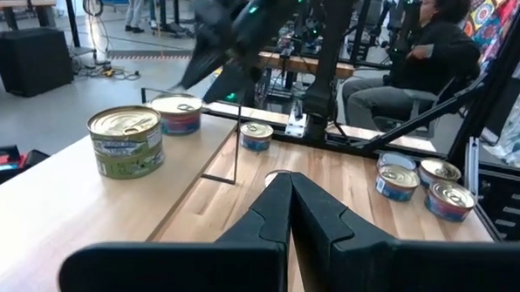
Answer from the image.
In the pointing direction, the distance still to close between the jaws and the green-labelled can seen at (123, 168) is 215 millimetres.
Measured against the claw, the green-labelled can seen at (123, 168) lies left.
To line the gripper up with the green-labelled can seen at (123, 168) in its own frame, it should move 186 millimetres to the left and 98 millimetres down.
